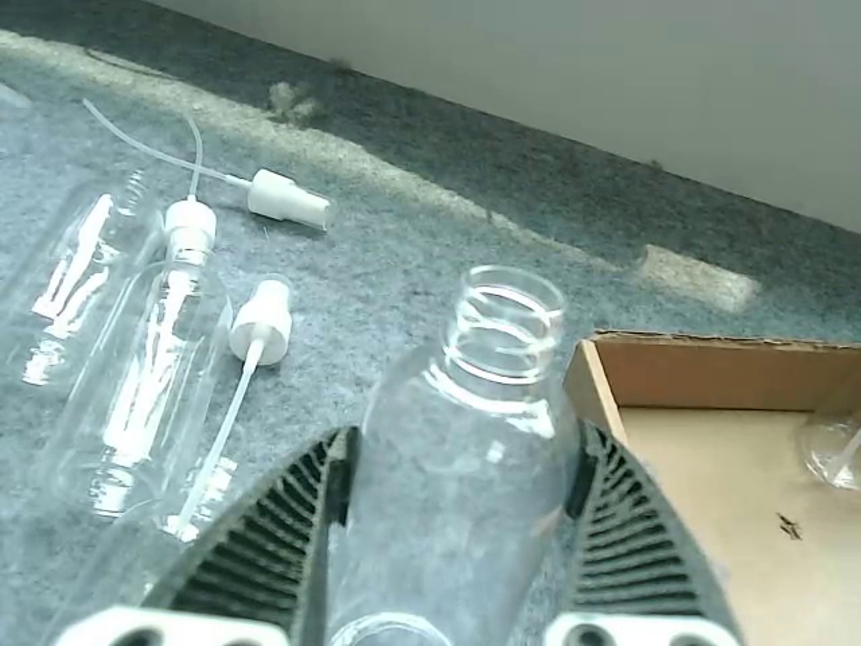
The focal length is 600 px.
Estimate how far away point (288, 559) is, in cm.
9.3
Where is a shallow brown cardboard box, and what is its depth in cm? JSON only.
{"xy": [709, 411], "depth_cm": 27.0}
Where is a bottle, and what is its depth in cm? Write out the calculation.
Pixel: (464, 471)
Edges: (361, 444), (568, 487)
Apparent span = sqrt((568 - 361)^2 + (487 - 444)^2) = 211 px
Physical span ≈ 4.2 cm
Distance from the camera = focal length * physical span / apparent span = 600 * 4.2 / 211 = 11.9 cm
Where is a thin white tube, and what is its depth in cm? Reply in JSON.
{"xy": [232, 181], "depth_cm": 32.5}
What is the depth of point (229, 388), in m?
0.241
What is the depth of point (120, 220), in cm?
30.1
